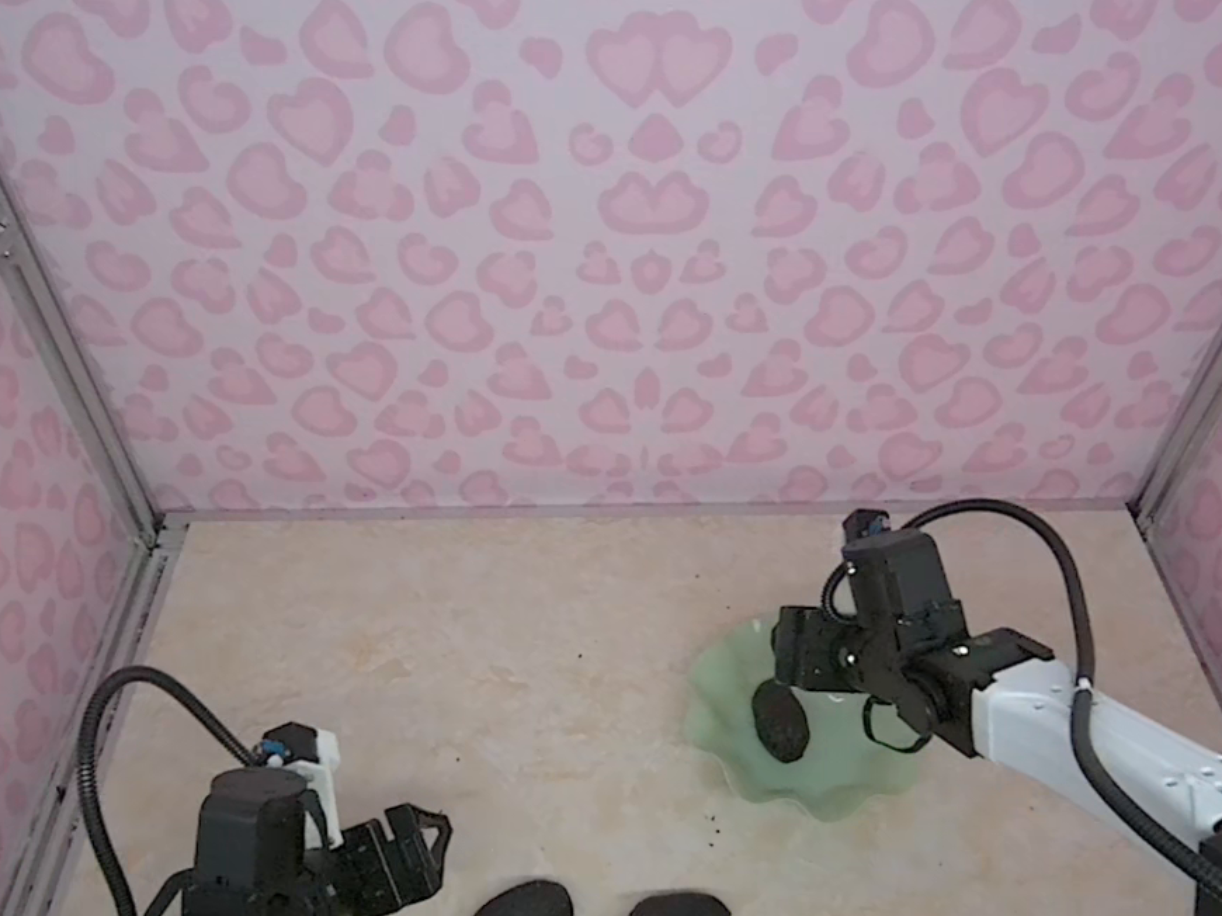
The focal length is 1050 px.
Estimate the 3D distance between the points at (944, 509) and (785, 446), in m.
0.422
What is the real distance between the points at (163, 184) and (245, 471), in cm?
34.7
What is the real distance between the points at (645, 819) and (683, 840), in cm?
4.0
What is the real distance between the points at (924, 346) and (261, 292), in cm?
68.2
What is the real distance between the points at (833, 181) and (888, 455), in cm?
35.1
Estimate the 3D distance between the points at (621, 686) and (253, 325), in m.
0.528
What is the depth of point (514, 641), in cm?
112.2
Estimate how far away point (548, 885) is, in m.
0.903
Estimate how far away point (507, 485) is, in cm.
124.5
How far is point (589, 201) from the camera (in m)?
0.983
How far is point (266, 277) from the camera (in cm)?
103.4
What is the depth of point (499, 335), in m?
1.087
